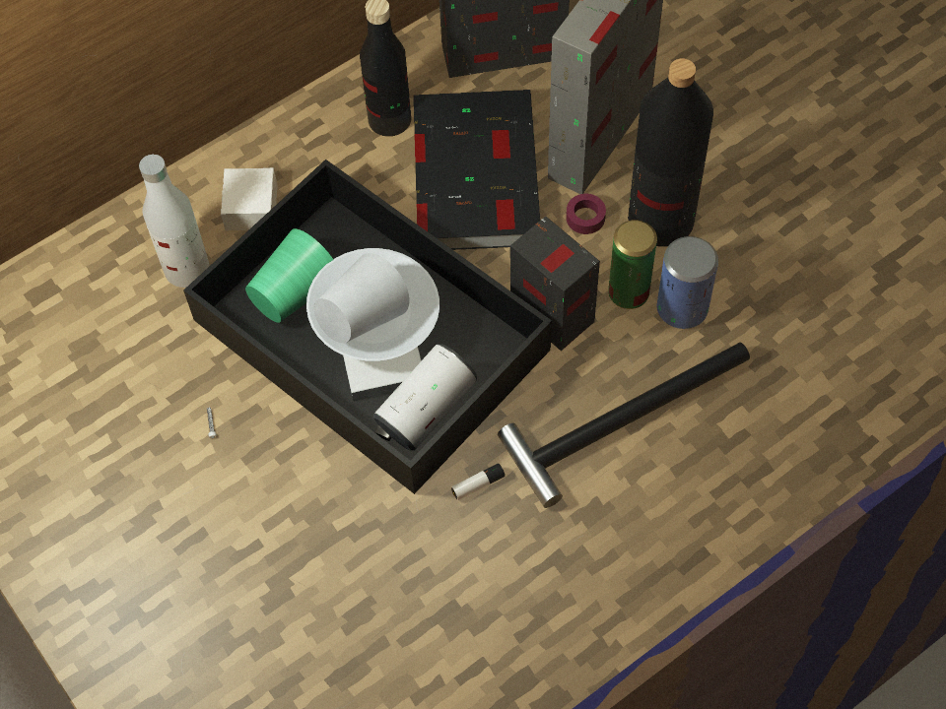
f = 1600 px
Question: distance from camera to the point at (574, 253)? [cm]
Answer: Somewhere near 193 centimetres.

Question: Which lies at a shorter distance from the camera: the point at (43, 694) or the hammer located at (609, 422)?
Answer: The hammer located at (609, 422) is nearer.

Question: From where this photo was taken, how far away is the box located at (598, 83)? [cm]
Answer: 197 centimetres from the camera.

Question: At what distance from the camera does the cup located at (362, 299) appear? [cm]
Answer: That's 191 centimetres.

